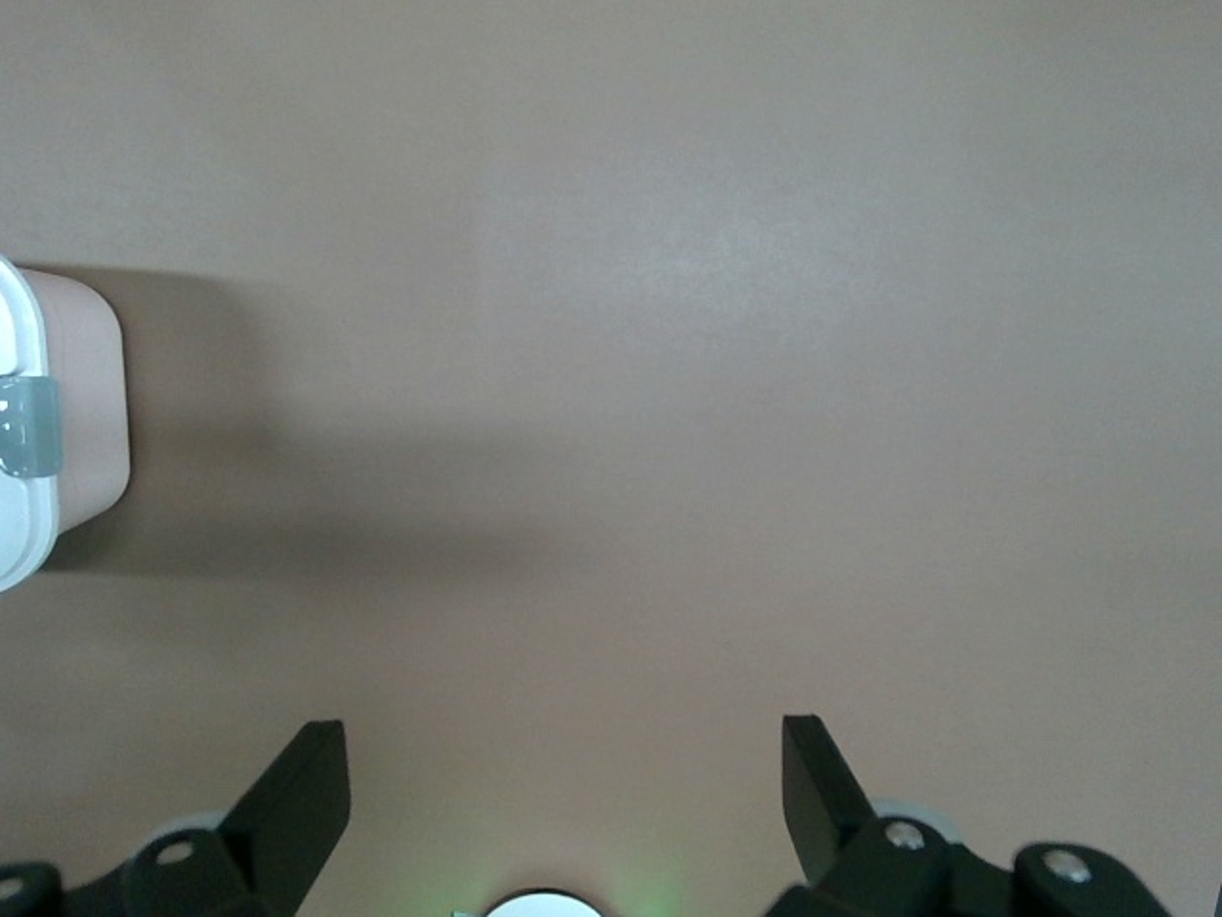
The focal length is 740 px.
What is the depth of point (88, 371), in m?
0.510
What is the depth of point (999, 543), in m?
0.663
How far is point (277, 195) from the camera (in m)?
0.587
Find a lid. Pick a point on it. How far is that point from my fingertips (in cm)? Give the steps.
Where the fingertips would meet: pixel (566, 730), depth ≈ 16.4 cm
Lid: pixel (31, 453), depth ≈ 45.5 cm
Ahead = object depth - fingertip depth = 45.5 - 16.4 = 29.1 cm
Right of the fingertips ≈ -35.2 cm
Down from the fingertips ≈ -6.5 cm
Total distance = √(ahead² + right² + down²) = √(29.1² + (-35.2)² + (-6.5)²) = 46.1 cm
